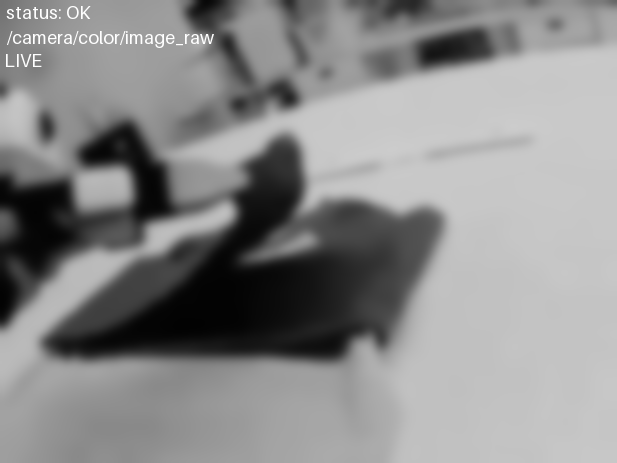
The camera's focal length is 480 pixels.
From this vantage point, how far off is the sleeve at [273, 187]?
about 26.9 cm
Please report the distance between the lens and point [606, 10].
about 175.5 cm
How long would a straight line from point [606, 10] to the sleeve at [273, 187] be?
about 231.6 cm
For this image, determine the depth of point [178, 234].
about 56.8 cm
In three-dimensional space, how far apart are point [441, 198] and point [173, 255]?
about 27.0 cm
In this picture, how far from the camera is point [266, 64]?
about 251.0 cm
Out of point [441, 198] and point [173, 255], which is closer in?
point [441, 198]
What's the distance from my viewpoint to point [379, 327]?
about 23.9 cm
